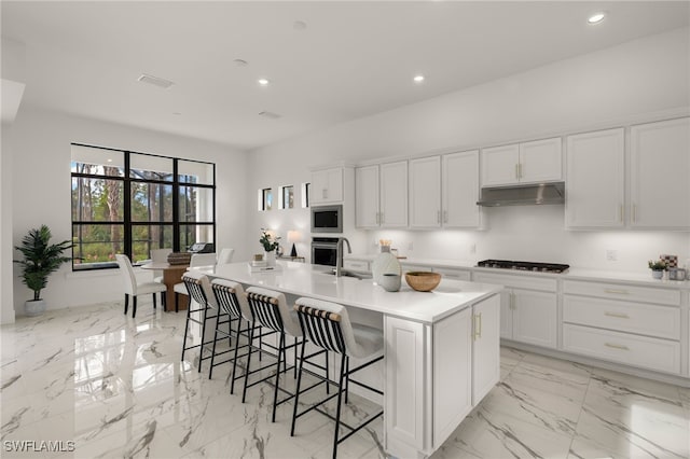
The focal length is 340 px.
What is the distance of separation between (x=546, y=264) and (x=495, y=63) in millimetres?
2319

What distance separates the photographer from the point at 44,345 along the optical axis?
13.1 ft

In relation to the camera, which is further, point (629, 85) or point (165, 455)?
point (629, 85)

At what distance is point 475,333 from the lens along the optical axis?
233cm

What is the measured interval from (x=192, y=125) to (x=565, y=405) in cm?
664

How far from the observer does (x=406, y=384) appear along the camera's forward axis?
196 cm

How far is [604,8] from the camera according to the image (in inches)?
115

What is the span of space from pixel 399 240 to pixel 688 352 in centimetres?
333

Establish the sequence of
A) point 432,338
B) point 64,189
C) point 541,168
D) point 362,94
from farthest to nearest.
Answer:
point 64,189
point 362,94
point 541,168
point 432,338

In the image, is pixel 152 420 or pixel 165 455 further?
pixel 152 420

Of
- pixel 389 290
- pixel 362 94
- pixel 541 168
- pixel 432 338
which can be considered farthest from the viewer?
pixel 362 94

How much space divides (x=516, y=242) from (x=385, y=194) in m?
1.91

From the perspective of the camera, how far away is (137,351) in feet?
12.4

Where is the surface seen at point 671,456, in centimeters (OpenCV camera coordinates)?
(196, 137, 207)

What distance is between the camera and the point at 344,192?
5.44m

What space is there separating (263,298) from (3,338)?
411cm

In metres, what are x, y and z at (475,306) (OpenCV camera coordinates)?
(0.89, 0.52, 2.33)

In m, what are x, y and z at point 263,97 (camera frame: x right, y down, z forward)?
(-1.17, -1.90, 4.95)

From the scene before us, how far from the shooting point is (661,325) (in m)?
2.94

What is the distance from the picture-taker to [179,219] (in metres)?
7.29

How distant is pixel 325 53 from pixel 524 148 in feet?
7.90

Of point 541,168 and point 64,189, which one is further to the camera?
point 64,189

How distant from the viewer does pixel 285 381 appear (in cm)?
306
